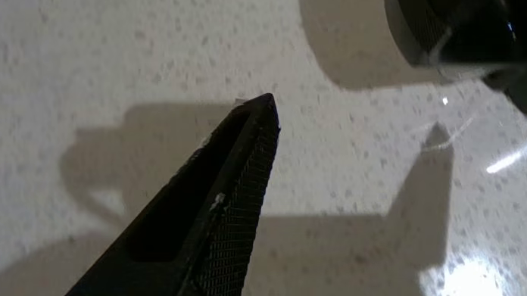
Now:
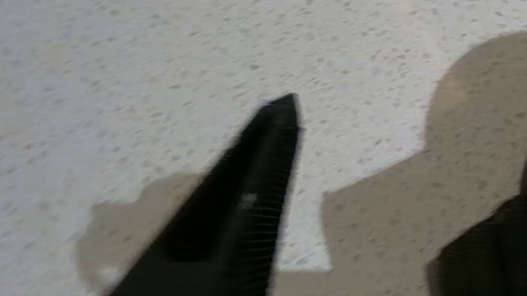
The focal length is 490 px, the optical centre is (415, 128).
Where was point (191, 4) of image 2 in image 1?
out of view
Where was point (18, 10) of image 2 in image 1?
out of view
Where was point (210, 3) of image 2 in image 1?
out of view
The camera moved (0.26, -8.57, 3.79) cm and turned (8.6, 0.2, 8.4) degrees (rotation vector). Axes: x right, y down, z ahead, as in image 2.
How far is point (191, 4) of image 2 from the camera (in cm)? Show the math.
Same point in image 1: out of view, so can't triangulate
Depth by eye ≈ 25.1 cm
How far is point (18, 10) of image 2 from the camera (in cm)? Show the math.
Same point in image 1: out of view, so can't triangulate
Depth by eye ≈ 24.2 cm
